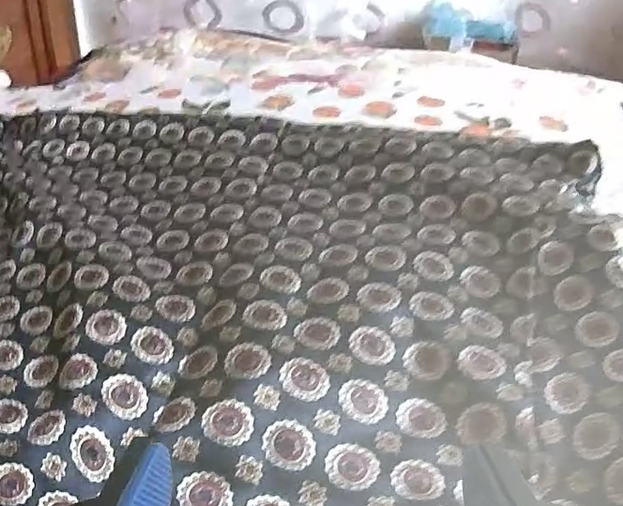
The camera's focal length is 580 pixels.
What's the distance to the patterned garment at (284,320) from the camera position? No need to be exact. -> 0.22 metres
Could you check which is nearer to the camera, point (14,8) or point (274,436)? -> point (274,436)
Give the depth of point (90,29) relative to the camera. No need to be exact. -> 2.31 metres
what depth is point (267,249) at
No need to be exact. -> 0.25 metres
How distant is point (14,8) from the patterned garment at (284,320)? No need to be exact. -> 1.37 metres
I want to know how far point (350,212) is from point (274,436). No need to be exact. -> 0.13 metres
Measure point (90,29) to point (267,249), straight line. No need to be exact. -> 2.47 metres
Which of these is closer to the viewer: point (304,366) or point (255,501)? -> point (255,501)
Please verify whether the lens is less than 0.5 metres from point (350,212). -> yes
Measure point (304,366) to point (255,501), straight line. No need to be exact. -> 0.05 metres
